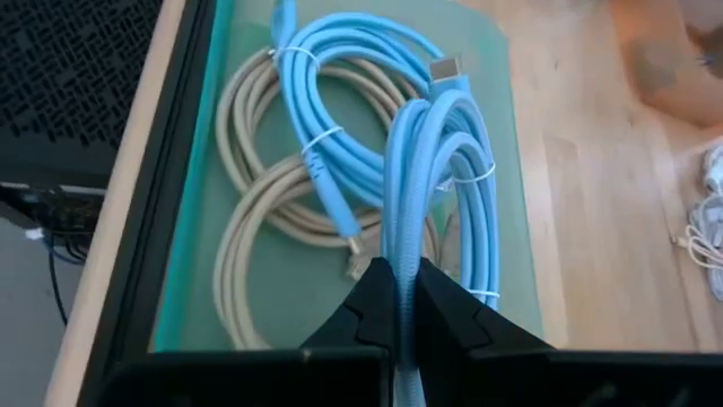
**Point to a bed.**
I can't spot any bed.

**Point to a blue coil.**
[404, 232]

